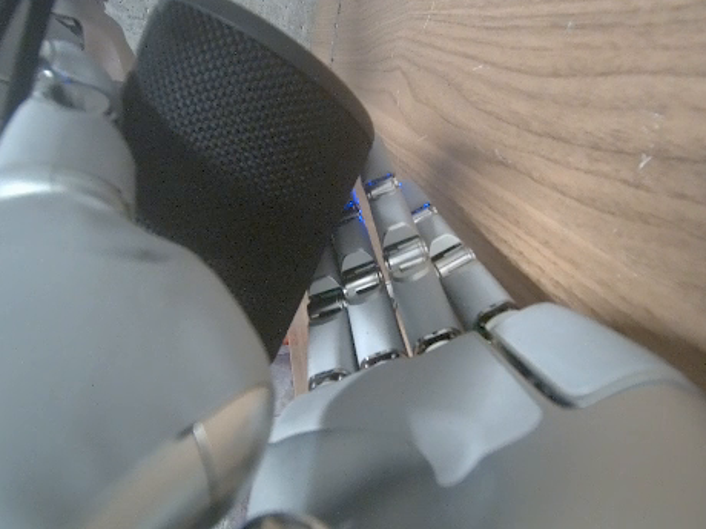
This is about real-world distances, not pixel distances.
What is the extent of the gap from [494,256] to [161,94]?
0.464 feet

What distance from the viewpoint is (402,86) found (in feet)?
0.919

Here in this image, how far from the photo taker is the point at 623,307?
104 mm

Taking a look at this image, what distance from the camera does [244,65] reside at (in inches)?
3.34

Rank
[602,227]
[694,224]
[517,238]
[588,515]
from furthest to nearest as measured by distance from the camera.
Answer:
[517,238], [602,227], [694,224], [588,515]

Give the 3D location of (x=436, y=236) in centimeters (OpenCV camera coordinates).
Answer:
(2.8, -0.8, 11.3)

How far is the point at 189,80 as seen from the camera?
8.4 centimetres

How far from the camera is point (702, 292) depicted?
0.085 metres

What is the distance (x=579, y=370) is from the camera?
5.9 cm

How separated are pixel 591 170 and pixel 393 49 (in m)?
0.239

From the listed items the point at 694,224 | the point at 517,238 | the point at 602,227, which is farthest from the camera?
the point at 517,238

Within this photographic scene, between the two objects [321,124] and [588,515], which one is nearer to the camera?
[588,515]

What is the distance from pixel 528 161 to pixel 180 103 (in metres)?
0.132

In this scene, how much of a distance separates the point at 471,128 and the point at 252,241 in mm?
144

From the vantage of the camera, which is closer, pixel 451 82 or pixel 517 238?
pixel 517 238

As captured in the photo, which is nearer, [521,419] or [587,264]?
[521,419]

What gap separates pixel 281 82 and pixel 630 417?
9.6cm

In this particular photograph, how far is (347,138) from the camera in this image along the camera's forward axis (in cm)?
9.9

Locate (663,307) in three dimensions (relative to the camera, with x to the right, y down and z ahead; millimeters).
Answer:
(90, 11, 93)

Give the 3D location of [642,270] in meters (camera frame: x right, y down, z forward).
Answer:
(0.088, 0.002, 0.099)

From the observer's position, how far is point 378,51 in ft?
1.130

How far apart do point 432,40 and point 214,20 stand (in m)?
0.201

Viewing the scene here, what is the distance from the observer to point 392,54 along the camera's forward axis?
30.7cm
